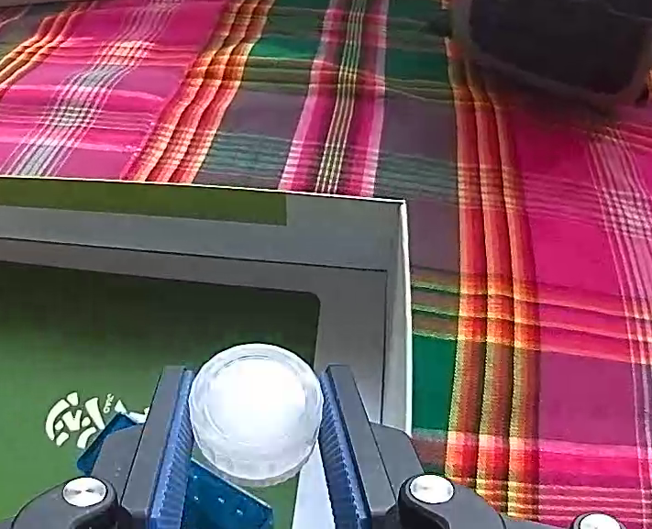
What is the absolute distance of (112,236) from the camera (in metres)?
0.196

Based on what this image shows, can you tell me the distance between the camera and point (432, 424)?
16.9 centimetres

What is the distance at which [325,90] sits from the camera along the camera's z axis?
0.915 ft

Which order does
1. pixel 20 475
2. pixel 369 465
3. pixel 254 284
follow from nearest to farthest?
pixel 369 465 → pixel 20 475 → pixel 254 284

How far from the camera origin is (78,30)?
0.321 m

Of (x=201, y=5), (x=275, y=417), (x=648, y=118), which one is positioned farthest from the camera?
(x=201, y=5)

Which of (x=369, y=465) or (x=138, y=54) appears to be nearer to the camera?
(x=369, y=465)

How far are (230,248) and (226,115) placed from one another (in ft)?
0.313

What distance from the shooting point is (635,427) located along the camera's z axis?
0.553 feet

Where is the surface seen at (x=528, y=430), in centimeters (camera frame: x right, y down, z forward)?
(6.6, 5.3, 16.8)

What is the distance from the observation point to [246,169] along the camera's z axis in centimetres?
23.8

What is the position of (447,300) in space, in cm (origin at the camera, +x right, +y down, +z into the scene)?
(4.4, 1.3, 19.9)

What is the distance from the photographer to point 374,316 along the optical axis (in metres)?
0.190

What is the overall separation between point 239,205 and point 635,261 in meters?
0.166

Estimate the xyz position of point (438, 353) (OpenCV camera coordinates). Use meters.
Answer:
(0.038, 0.030, 0.185)

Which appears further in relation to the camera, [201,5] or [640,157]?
[201,5]

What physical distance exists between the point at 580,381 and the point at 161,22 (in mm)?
312

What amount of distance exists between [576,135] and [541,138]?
2.4 centimetres

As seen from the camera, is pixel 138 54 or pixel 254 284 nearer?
pixel 254 284

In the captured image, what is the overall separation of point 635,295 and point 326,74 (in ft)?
0.612

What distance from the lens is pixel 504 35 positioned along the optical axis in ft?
0.878

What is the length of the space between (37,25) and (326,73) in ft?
0.698

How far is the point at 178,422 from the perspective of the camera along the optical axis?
9.9 centimetres
